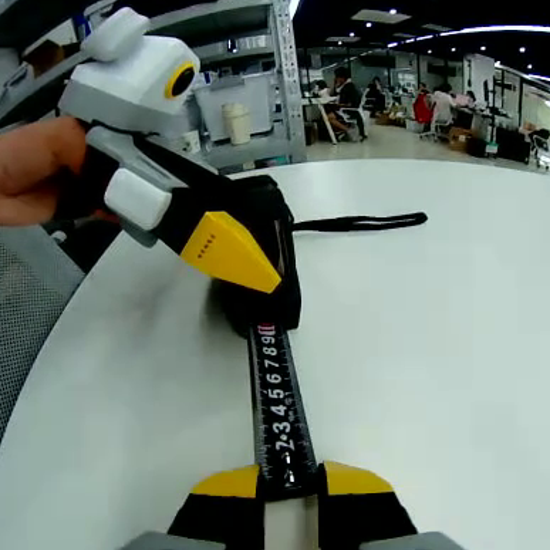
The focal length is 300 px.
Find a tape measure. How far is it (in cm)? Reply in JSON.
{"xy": [284, 454], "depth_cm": 11.6}
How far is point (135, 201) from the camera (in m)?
0.116
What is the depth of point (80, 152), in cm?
10.9
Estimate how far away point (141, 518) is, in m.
0.111
